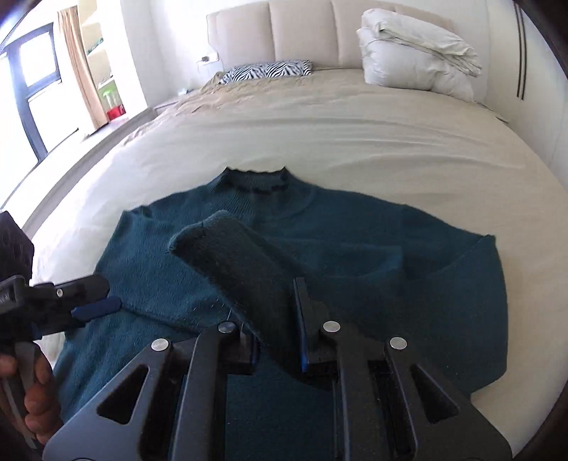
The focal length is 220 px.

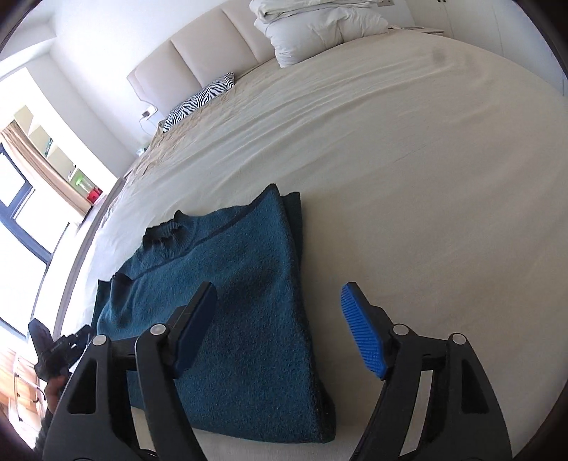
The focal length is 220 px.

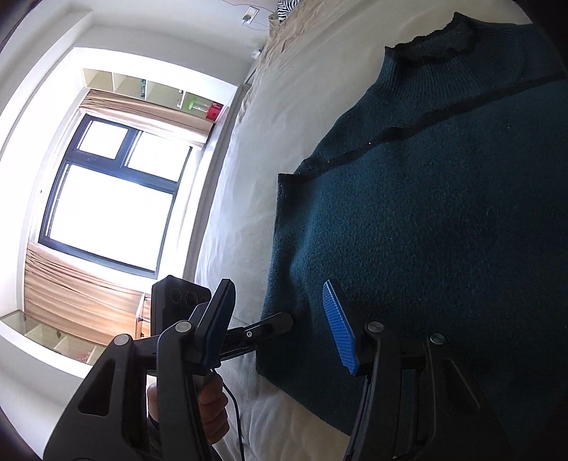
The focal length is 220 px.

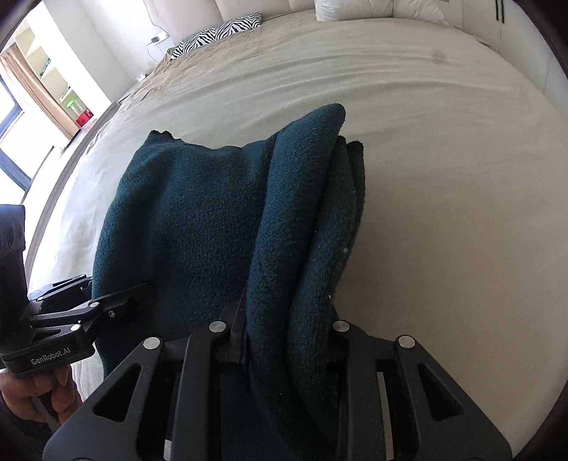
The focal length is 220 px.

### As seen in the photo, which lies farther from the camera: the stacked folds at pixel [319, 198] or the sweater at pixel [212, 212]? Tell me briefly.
It's the sweater.

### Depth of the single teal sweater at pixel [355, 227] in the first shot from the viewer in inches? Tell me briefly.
It's 9.7 inches away.

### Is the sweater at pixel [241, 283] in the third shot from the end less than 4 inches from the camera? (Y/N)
N

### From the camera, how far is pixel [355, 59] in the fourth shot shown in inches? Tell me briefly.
Maybe 12.5 inches.

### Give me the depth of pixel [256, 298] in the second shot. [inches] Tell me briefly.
Depth: 7.3 inches.

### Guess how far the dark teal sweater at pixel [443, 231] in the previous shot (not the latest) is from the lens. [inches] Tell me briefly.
4.2 inches from the camera.

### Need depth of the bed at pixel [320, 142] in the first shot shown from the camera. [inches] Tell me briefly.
Around 15.9 inches.

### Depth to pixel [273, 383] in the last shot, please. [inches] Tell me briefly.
Estimated at 2.7 inches.

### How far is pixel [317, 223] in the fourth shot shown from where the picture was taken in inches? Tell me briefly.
The camera is 3.5 inches from pixel [317, 223] in the fourth shot shown.

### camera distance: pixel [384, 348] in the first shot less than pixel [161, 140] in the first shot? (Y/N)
Y

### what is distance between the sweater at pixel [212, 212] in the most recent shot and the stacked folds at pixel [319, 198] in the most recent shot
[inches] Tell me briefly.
The distance is about 2.9 inches.

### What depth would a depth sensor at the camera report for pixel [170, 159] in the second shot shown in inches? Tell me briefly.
Maybe 28.4 inches.

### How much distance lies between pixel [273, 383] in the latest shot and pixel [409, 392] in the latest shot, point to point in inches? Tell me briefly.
Approximately 2.0 inches.

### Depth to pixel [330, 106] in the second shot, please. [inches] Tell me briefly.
It's about 14.4 inches away.

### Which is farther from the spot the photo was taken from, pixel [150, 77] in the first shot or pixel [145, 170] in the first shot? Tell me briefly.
Pixel [150, 77] in the first shot is further away.

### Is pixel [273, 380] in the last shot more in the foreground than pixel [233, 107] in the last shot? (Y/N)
Y

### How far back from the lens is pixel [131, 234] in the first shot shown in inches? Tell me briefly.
Roughly 11.3 inches from the viewpoint.

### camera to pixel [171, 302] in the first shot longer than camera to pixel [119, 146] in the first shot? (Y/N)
N

